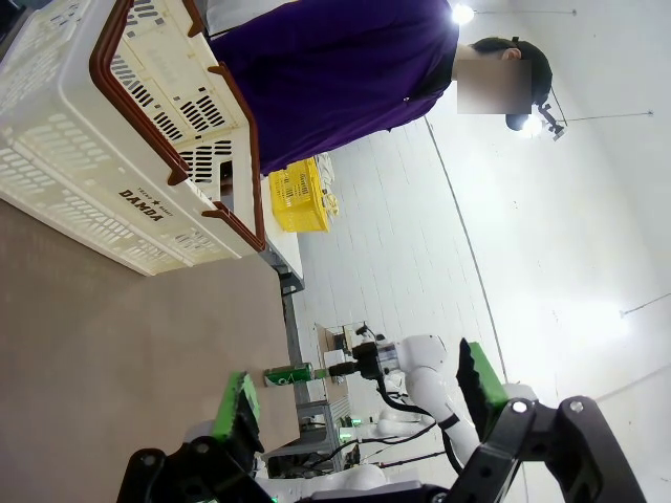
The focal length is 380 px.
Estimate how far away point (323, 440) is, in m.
2.632
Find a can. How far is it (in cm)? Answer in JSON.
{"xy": [283, 376], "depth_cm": 100.1}
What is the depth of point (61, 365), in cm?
33.2
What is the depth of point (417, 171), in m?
4.553
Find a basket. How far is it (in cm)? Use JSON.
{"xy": [299, 210], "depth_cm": 155.6}
